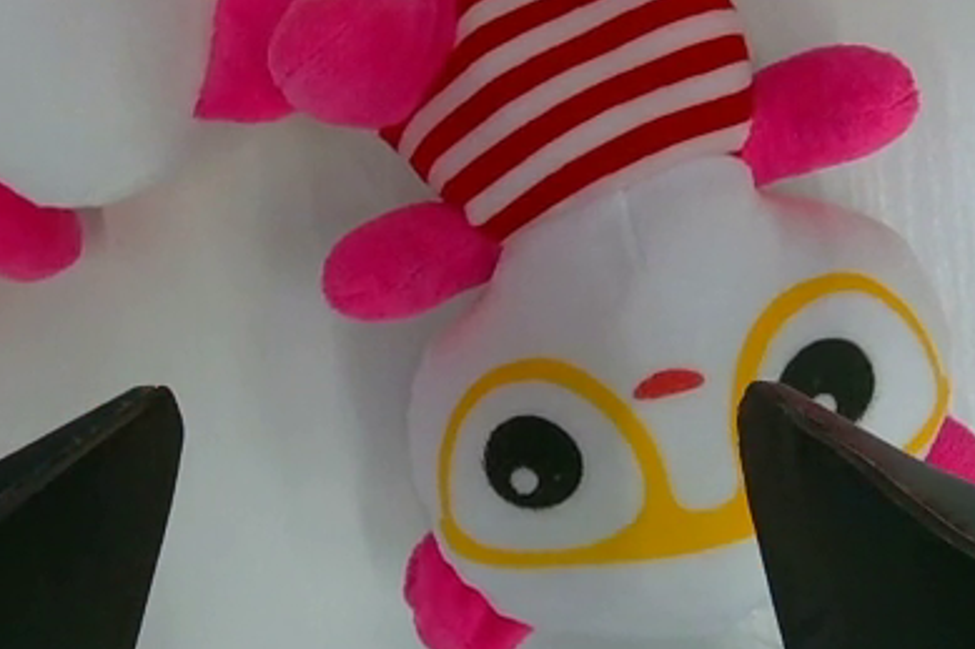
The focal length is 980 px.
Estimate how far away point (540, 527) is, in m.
0.205
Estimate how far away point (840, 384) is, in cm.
19.4
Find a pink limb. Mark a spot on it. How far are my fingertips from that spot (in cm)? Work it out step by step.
Where the fingertips would meet: at (455, 410), depth: about 14.9 cm
Pink limb: at (828, 106), depth: about 20.3 cm
Ahead = object depth - fingertip depth = 20.3 - 14.9 = 5.4 cm
Right of the fingertips: about 7.8 cm
Down from the fingertips: about -5.6 cm
Total distance = sqrt(ahead^2 + right^2 + down^2) = sqrt(5.4^2 + 7.8^2 + (-5.6)^2) = 11.0 cm
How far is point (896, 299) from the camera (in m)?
0.202
